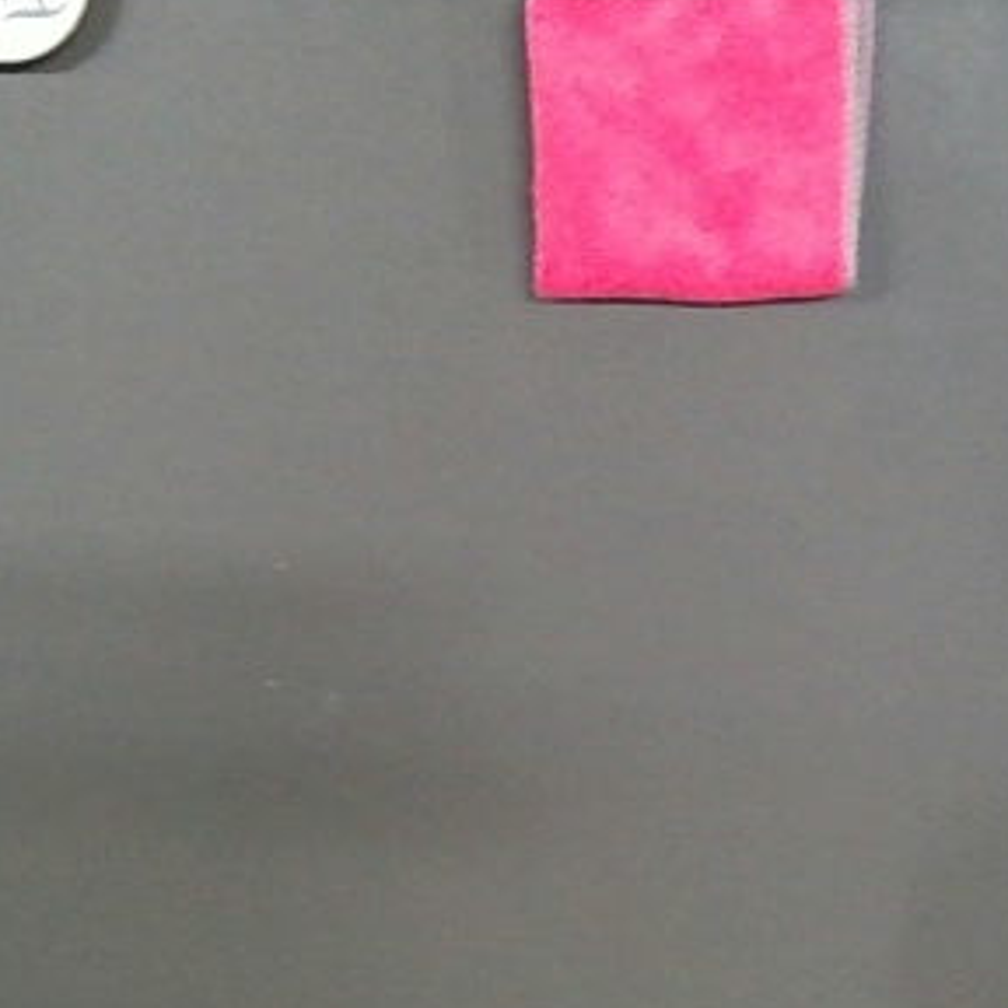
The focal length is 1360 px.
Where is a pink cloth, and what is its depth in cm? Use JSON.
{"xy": [698, 78], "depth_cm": 49.3}
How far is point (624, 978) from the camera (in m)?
0.61
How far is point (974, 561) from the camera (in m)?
0.55
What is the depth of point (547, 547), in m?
0.56
